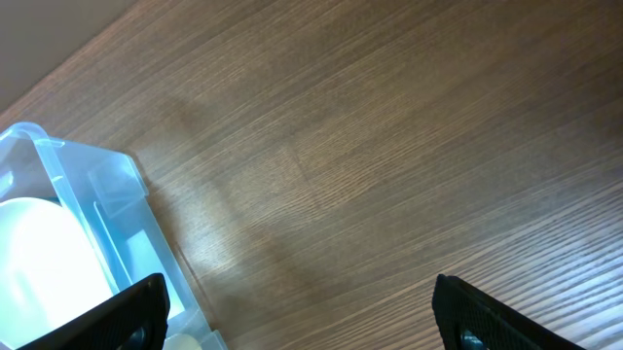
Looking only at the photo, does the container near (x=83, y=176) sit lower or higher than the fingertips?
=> Higher.
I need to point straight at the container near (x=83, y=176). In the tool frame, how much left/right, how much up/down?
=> 240 mm to the left, 69 mm down.
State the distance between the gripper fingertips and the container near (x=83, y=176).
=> 338 mm.
